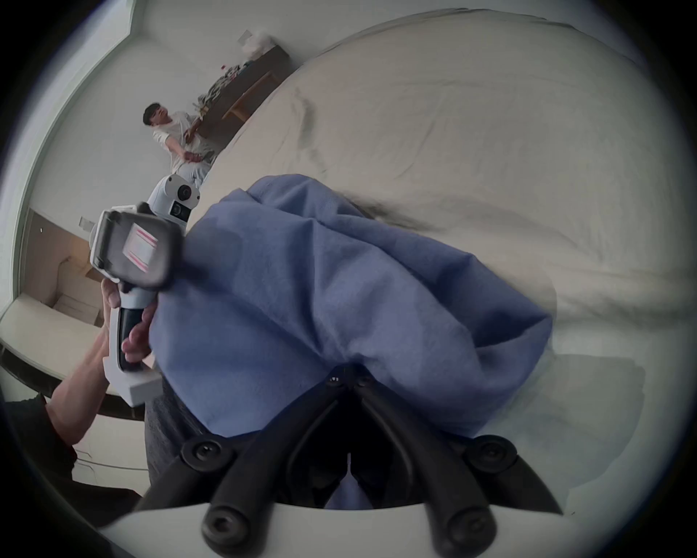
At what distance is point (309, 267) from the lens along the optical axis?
0.118m

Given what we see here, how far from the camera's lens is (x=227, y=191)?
13.64 inches

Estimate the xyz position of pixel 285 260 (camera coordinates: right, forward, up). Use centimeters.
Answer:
(-3.7, 11.8, 1.2)

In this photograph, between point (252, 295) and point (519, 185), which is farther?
point (252, 295)

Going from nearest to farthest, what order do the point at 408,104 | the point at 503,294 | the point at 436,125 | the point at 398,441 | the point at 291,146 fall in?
the point at 398,441
the point at 503,294
the point at 436,125
the point at 408,104
the point at 291,146

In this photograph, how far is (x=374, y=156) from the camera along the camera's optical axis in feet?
0.470

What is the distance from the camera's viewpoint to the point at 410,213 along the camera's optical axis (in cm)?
11.2

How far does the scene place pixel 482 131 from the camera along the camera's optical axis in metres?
0.099

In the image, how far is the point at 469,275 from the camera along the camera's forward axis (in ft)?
0.279

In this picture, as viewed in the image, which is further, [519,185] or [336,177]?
[336,177]

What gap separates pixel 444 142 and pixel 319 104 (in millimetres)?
261

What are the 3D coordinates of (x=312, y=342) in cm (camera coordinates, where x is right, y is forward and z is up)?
(-2.0, 10.8, -3.4)

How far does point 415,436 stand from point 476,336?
0.054m

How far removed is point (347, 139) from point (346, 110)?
7.3cm

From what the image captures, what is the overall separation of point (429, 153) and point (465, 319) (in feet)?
0.358

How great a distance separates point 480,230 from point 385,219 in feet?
0.184

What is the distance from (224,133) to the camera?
1274 mm

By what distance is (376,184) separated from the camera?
13.3cm

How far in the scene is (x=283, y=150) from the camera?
24.8 centimetres

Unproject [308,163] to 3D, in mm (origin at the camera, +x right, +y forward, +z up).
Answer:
(-43, 193, 122)

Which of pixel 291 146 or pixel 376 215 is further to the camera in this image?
pixel 291 146

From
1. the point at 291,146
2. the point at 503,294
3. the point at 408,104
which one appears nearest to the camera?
the point at 503,294

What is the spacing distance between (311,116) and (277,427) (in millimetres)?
357
